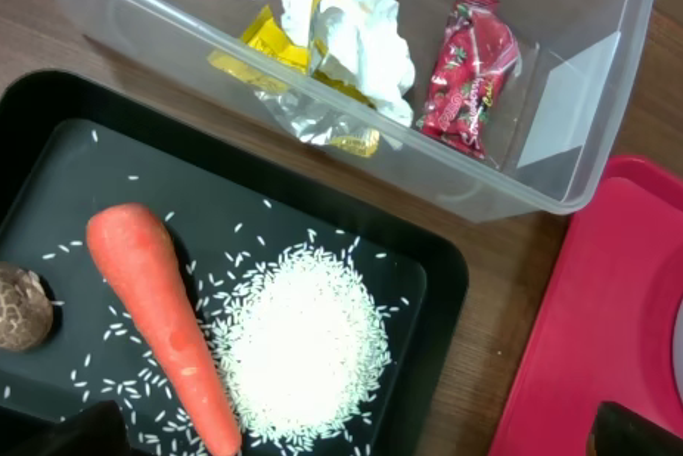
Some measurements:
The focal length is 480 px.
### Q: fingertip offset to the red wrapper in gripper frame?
Right by 3.1 inches, up by 2.0 inches, forward by 10.9 inches.

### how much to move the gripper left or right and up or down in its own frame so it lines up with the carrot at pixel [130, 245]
Left by 4.6 inches, down by 1.2 inches.

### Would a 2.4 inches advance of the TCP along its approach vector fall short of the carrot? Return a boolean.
True

